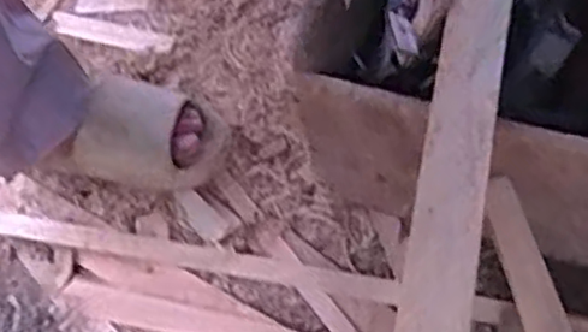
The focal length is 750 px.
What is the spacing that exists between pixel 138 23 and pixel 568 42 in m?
0.596

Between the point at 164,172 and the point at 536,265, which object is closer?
the point at 536,265

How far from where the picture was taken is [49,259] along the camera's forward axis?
0.914 metres

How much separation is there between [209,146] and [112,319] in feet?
0.732

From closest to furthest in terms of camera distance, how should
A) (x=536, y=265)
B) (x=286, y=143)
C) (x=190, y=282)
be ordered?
(x=536, y=265)
(x=190, y=282)
(x=286, y=143)

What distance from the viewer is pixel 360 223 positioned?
0.867 meters

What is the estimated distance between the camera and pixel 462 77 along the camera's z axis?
624 mm

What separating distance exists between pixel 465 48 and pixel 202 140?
0.376 m

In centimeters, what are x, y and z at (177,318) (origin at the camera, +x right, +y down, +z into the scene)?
(-12.5, 16.6, 83.7)

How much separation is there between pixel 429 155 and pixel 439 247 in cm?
7.8

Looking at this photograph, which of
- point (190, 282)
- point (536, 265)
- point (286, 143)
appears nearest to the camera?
point (536, 265)

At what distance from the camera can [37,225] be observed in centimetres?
90.2

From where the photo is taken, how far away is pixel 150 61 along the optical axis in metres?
1.038

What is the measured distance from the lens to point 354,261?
84.8 cm

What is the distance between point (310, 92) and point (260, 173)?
22.7cm

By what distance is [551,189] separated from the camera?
654mm

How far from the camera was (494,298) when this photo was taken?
0.788 meters

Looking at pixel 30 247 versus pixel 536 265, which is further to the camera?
pixel 30 247

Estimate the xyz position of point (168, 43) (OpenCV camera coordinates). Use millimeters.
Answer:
(-161, -160, 1050)

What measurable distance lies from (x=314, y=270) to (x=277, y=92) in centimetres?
25.7

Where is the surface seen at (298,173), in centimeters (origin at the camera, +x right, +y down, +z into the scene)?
(0.7, 1.0, 92.4)

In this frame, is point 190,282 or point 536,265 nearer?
point 536,265

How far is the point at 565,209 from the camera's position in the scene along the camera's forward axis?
2.175ft
